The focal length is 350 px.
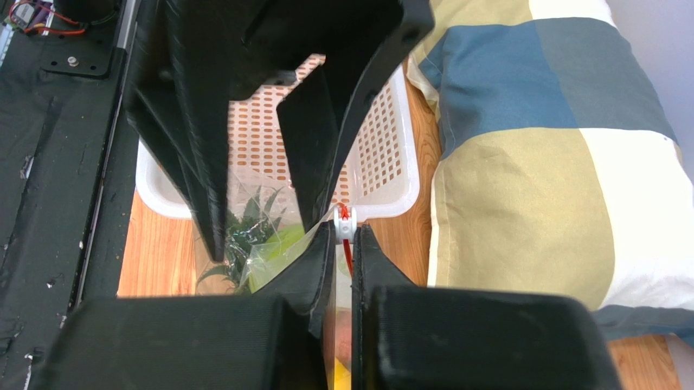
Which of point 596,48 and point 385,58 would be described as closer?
point 385,58

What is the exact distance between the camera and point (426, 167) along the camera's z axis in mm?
498

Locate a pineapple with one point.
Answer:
[252,215]

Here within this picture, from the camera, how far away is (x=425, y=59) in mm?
477

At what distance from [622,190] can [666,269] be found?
8.9 centimetres

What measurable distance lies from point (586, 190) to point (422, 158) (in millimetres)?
208

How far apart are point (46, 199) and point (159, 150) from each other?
0.312 m

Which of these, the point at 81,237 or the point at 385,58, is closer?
the point at 385,58

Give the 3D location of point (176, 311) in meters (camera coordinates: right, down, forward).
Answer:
(-0.016, 0.012, 0.034)

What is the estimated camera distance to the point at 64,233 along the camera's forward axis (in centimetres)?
35.9

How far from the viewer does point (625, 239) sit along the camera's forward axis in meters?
0.335

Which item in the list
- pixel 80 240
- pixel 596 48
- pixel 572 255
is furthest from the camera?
pixel 596 48

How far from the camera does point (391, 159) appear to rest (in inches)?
15.61

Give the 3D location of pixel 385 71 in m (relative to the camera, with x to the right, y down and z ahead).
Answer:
(0.018, -0.052, 0.148)

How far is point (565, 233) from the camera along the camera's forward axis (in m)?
0.331

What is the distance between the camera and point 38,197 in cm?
36.4

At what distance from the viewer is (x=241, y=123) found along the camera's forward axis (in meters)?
0.445

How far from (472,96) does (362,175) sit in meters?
0.159
